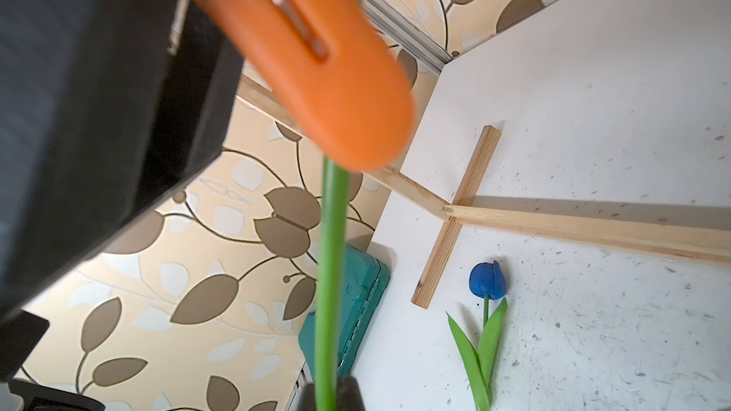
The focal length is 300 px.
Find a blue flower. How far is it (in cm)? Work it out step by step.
Position in the image: (485, 277)
Endpoints: (484, 263), (488, 295)
Apparent size = sqrt((488 - 484)^2 + (295 - 263)^2) = 32 px
Physical size ≈ 3.4 cm
Distance = focal length * physical size / apparent size = 300 * 3.4 / 32 = 31.9 cm
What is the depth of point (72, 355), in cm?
59.5
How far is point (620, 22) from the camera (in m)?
0.335
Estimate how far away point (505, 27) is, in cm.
55.9
